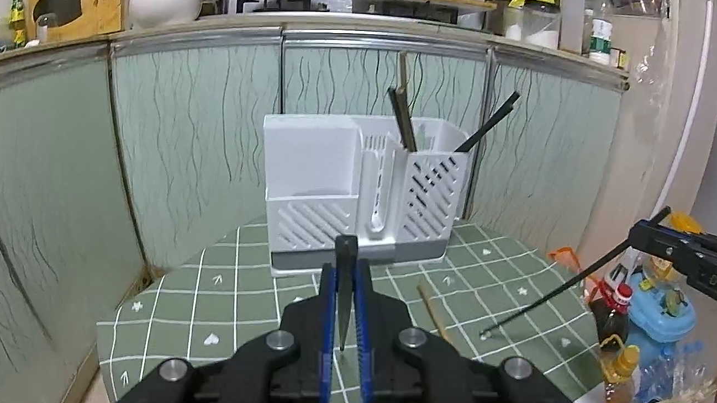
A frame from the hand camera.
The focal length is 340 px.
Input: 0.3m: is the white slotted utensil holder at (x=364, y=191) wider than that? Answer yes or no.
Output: No.
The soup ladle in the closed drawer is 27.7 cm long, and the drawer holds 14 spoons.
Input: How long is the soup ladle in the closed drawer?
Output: 27.7 cm
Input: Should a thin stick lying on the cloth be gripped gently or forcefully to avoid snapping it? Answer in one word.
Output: Gently
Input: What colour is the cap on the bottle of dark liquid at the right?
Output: The cap is red.
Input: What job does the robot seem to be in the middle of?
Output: It seems to be sorting chopsticks into or out of a utensil holder.
